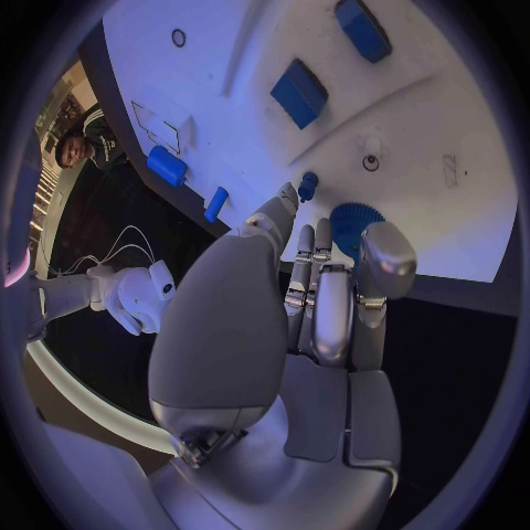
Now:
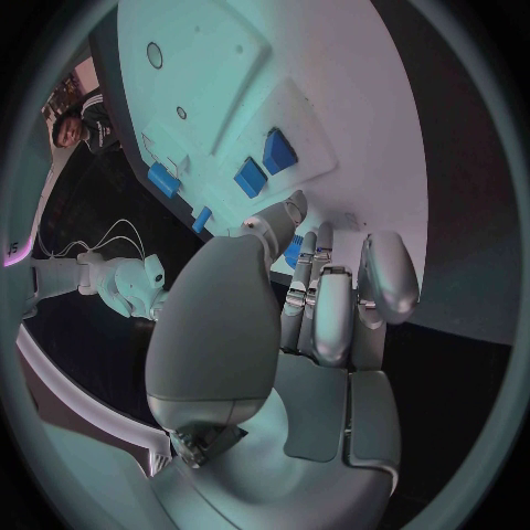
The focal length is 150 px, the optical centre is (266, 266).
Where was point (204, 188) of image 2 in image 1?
[217, 161]
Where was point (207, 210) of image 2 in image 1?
[221, 192]
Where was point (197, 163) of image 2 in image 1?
[204, 124]
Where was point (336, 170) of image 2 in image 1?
[433, 82]
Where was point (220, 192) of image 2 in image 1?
[238, 159]
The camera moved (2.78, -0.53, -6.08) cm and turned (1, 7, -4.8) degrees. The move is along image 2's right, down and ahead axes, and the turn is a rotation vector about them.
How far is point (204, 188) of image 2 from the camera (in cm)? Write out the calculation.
Same point in image 1: (217, 161)
Lens distortion: too large to triangulate
Depth ≈ 21.2 cm
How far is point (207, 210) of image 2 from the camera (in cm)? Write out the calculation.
Same point in image 1: (221, 192)
Lens distortion: too large to triangulate
Depth ≈ 23.6 cm
